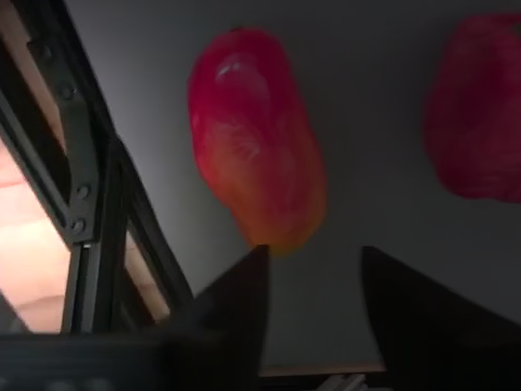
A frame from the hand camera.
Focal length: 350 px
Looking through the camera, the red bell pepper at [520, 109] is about 5 inches away.
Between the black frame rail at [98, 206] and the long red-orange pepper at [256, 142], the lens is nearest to the long red-orange pepper.
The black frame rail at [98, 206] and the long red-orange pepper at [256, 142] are 4 inches apart.
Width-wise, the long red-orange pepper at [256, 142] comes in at 2 inches.
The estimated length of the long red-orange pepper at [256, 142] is 4 inches.
